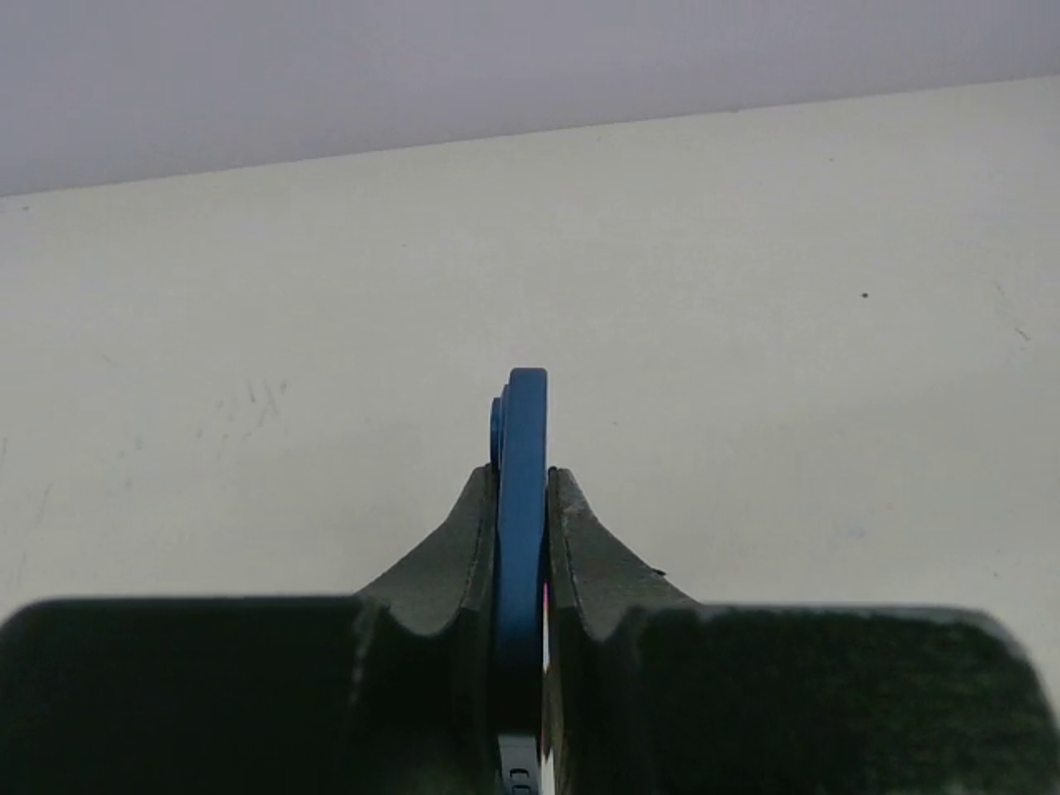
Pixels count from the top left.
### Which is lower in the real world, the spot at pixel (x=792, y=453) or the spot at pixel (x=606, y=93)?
spot at pixel (x=792, y=453)

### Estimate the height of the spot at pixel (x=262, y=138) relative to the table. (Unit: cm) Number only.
3.4

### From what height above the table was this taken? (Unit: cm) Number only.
35.8

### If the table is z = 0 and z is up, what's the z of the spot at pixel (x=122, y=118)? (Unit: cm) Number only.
6.6

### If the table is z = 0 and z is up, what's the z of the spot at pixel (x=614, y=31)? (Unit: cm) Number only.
8.9

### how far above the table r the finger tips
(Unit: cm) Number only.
22.3

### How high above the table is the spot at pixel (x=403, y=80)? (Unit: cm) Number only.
6.7

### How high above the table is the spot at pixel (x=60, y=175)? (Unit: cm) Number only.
2.5

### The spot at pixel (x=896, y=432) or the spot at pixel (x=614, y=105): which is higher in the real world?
spot at pixel (x=614, y=105)

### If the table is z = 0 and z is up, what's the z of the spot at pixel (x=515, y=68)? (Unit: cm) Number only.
6.7

